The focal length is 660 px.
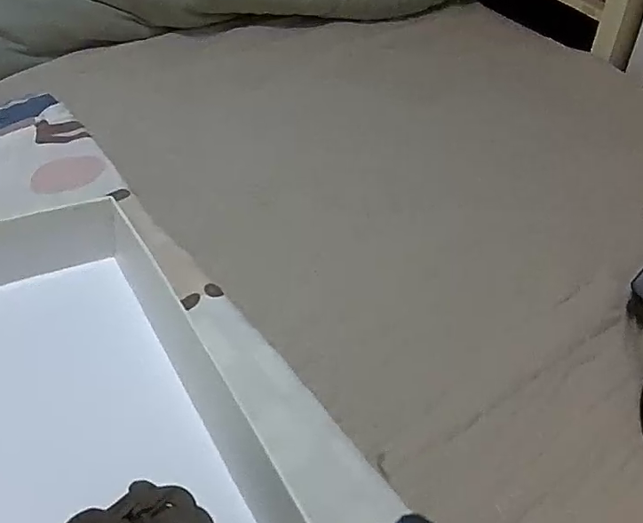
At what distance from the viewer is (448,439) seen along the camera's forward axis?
1.327 ft

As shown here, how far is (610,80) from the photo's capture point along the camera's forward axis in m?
0.990

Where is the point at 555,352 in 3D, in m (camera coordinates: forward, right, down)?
(0.487, 0.183, 0.063)

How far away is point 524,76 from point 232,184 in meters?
0.570

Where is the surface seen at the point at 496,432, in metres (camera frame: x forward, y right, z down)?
(0.415, 0.118, 0.107)

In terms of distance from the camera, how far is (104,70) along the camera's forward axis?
0.740 metres

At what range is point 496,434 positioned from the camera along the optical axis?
1.357ft

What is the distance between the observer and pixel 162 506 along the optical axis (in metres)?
0.267

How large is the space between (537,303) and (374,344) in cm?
16.1

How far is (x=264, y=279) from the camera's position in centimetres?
49.4

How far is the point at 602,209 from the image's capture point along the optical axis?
679 millimetres

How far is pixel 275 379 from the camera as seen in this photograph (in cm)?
37.6

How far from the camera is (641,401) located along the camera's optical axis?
46.5 centimetres

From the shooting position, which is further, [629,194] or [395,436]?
[629,194]

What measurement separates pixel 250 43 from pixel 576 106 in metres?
0.467

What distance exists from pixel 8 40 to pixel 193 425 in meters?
0.577

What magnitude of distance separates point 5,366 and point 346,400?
0.215m

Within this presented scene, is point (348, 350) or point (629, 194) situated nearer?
point (348, 350)

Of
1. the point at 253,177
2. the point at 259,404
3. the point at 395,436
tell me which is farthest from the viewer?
the point at 253,177

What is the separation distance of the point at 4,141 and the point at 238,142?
0.225 metres

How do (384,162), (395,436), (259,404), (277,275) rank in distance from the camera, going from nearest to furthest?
1. (259,404)
2. (395,436)
3. (277,275)
4. (384,162)

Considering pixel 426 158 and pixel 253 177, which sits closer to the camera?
pixel 253 177

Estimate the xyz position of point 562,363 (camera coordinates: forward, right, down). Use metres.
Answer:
(0.480, 0.187, 0.071)
